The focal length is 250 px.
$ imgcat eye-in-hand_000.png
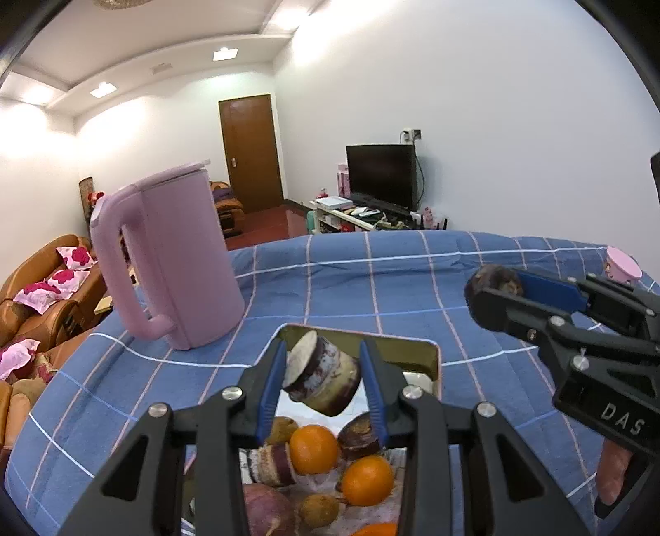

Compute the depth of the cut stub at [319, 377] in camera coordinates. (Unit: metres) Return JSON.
{"estimate_m": 0.103}
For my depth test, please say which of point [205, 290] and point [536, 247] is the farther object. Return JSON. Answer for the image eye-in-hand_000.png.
{"estimate": "point [536, 247]"}
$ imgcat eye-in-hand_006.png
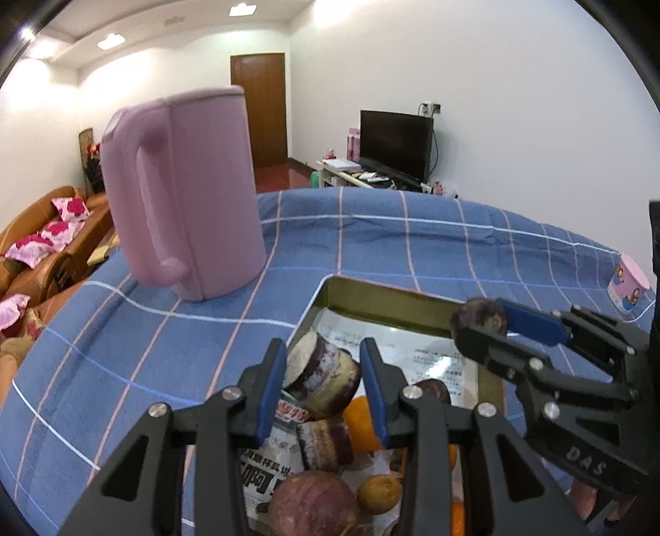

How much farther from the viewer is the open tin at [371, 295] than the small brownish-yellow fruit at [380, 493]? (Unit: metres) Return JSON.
{"estimate_m": 0.111}
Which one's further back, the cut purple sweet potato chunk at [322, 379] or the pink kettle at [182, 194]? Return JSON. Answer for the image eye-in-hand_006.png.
{"estimate": "pink kettle"}
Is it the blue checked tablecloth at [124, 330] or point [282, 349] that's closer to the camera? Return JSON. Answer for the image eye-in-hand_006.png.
{"estimate": "point [282, 349]"}
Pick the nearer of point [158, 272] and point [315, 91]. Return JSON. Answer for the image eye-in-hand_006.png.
{"estimate": "point [158, 272]"}
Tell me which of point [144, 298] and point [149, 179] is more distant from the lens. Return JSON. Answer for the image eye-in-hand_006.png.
{"estimate": "point [144, 298]"}
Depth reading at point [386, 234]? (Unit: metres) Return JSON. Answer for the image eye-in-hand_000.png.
{"estimate_m": 0.378}
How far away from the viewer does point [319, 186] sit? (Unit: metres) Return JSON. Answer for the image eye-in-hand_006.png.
{"estimate_m": 2.358}
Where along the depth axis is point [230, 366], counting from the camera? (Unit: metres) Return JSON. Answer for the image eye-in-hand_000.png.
{"estimate_m": 0.254}
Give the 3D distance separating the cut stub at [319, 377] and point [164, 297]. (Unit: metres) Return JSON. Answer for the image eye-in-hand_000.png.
{"estimate_m": 0.230}
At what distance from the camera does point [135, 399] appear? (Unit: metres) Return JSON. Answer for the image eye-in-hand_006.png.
{"estimate_m": 0.152}
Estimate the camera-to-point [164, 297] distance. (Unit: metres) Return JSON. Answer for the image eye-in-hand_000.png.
{"estimate_m": 0.245}
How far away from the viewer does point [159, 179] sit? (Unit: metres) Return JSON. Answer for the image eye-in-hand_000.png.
{"estimate_m": 0.198}
